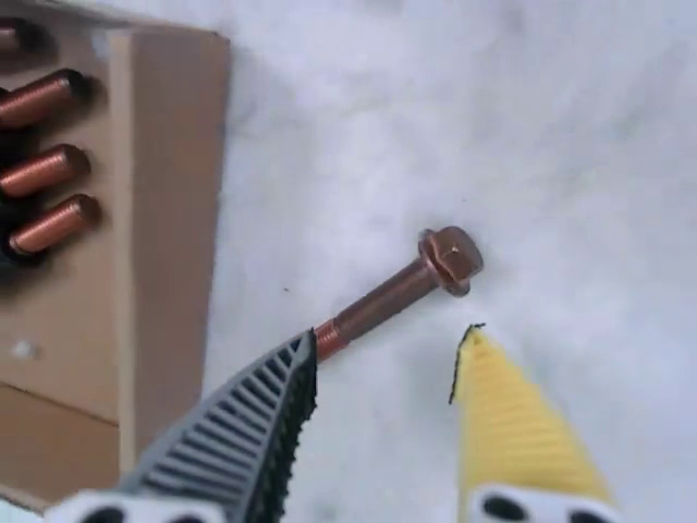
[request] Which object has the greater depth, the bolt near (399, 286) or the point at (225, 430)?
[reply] The bolt near (399, 286) is the more distant one.
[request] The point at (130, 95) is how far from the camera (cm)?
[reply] About 12.2 cm from the camera.
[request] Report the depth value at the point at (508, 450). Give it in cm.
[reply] 9.6 cm, roughly.
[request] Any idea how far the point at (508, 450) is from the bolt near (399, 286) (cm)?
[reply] I get 7.4 cm.
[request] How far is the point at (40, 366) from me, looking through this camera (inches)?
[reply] 9.2 in, roughly.
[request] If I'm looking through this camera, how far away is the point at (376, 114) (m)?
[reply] Its depth is about 0.151 m.
